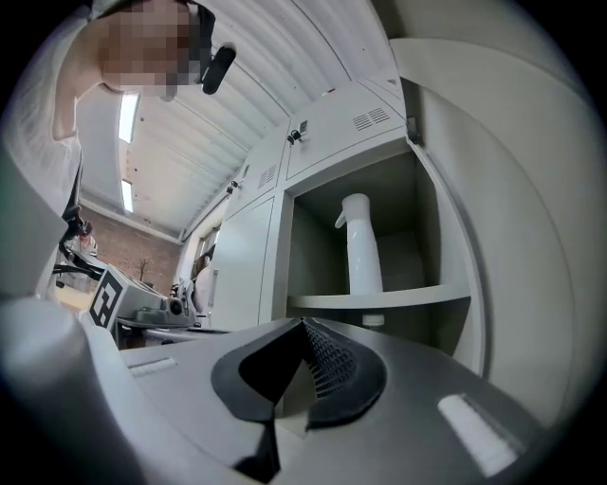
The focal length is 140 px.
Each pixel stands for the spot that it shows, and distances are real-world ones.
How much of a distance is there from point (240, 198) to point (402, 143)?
452 mm

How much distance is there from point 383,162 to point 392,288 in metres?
0.403

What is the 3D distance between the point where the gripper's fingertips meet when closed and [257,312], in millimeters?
145

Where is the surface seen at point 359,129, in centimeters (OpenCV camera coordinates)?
(10.7, -22.0, 21.8)

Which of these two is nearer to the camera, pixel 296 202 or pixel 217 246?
pixel 296 202

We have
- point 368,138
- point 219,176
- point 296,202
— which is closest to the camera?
point 368,138

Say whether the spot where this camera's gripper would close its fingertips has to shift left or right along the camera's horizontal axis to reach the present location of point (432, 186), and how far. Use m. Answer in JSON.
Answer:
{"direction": "right", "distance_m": 0.219}

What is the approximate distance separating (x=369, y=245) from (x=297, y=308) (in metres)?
0.168

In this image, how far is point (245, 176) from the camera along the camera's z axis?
501 millimetres

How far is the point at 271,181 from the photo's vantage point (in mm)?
342

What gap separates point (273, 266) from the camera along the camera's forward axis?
0.755 ft

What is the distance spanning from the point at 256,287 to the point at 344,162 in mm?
264

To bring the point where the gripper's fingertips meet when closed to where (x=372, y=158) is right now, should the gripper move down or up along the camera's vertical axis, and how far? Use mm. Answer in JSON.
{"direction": "up", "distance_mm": 194}

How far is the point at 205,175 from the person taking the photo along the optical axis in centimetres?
183.4

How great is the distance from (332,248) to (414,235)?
12.13 inches

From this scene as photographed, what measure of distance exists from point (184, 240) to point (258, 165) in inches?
163.23

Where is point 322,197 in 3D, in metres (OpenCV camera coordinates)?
(0.048, -0.116, 0.339)

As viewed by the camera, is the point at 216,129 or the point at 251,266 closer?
the point at 251,266

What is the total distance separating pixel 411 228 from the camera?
0.447 m

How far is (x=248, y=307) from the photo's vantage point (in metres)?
0.237

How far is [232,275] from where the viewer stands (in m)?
0.306

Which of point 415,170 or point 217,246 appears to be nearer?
point 415,170

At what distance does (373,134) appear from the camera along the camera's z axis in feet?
0.641

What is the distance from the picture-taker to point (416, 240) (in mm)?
429

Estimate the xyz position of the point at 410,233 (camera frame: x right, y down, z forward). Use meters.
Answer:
(0.389, -0.041, 0.452)

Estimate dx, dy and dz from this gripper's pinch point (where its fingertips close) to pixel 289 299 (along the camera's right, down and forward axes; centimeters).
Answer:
(-1.8, 4.7, 14.3)

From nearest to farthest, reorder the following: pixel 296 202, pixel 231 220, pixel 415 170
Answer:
pixel 415 170
pixel 296 202
pixel 231 220
